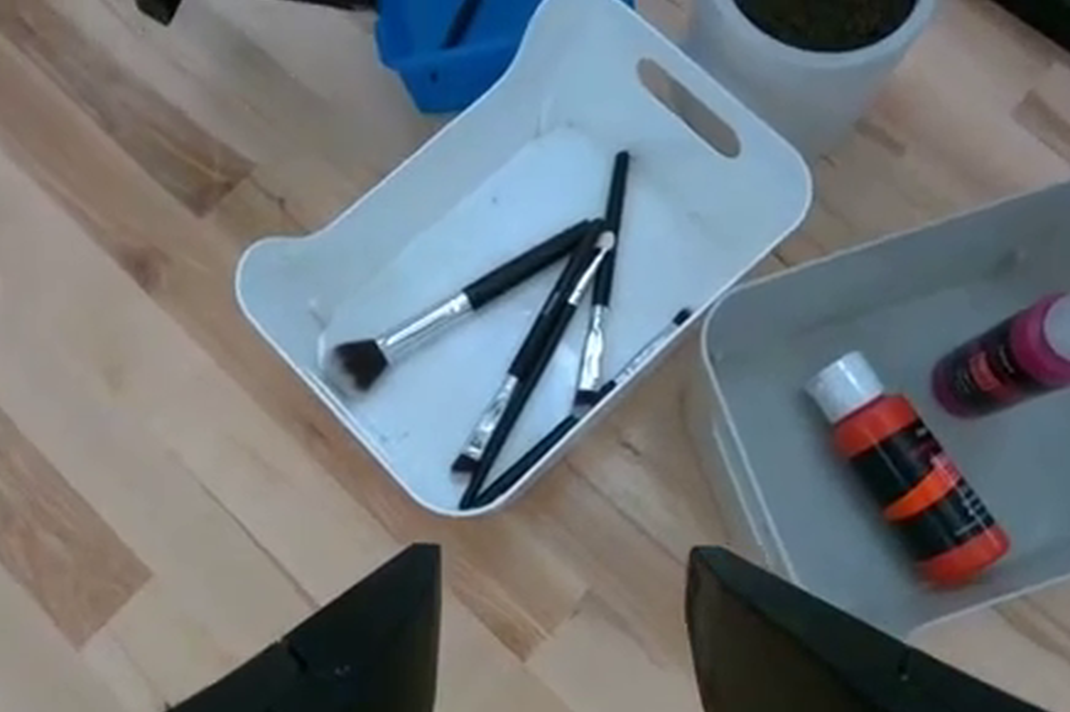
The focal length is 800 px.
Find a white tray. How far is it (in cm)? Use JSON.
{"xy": [504, 180], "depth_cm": 38.8}
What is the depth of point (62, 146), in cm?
40.8
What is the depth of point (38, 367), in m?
0.38
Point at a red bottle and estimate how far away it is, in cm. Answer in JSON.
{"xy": [892, 450], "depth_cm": 32.4}
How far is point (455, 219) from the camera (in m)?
0.39
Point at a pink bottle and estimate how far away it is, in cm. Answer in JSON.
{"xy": [1056, 347], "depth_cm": 27.9}
